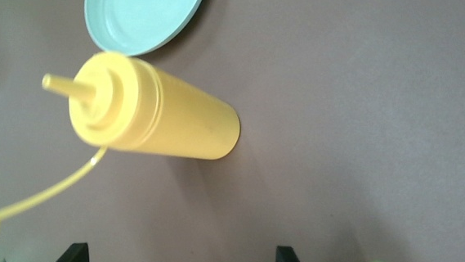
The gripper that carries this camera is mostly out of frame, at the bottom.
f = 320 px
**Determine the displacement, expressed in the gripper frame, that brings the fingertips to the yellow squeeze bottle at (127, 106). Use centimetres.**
left: 3.5cm, up: 7.5cm, forward: 3.6cm

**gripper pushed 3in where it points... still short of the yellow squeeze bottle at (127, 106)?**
no

